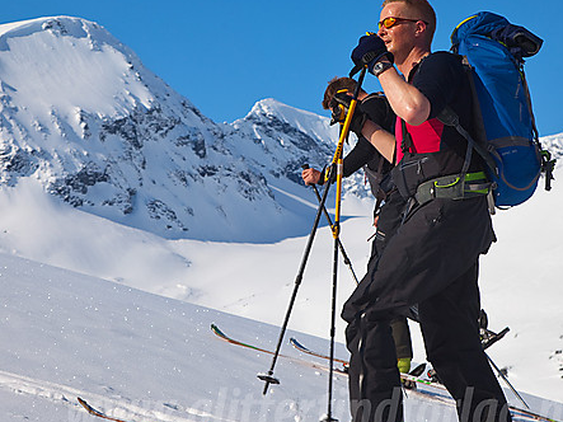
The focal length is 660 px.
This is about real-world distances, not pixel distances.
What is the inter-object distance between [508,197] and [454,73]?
637mm

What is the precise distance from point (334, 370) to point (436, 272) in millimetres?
4468

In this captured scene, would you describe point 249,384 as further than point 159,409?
Yes

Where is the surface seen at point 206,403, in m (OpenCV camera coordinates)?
(-0.45, 1.14, 3.93)

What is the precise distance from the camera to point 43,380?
340 centimetres

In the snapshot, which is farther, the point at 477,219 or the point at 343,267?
the point at 343,267

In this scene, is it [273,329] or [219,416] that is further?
[273,329]

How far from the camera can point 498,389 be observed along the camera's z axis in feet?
10.0

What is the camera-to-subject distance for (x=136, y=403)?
348cm

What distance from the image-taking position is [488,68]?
3.01 metres

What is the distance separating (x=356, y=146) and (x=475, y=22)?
1429mm

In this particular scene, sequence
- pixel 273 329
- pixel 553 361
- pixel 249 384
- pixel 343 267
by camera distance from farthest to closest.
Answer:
pixel 343 267 > pixel 553 361 > pixel 273 329 > pixel 249 384

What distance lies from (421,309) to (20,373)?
208 cm

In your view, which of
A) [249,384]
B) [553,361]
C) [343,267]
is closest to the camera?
[249,384]

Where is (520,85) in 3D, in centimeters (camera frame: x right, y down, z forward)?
(110, -58, 306)

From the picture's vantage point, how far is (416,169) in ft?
10.4

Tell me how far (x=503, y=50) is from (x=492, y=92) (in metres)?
0.22

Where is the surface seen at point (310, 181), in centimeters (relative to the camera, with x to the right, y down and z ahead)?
(19, -20, 433)

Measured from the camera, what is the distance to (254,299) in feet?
149

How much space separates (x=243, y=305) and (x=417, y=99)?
42551mm

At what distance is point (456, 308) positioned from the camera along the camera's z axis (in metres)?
3.13

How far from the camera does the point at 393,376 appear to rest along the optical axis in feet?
10.8

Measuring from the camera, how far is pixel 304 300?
35435 millimetres
